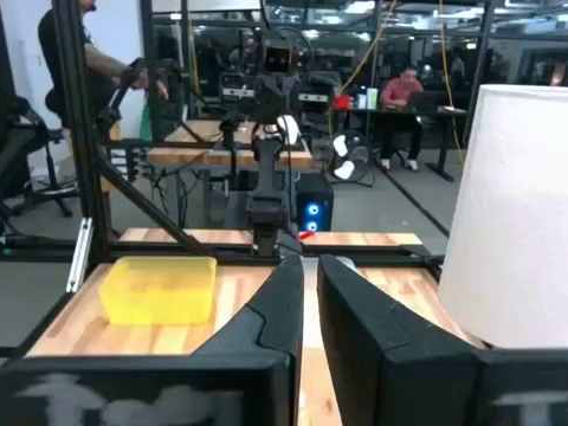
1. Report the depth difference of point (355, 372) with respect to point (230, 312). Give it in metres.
-0.625
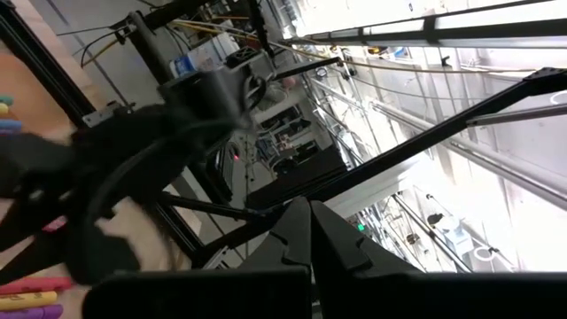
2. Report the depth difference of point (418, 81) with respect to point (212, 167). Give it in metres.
2.588
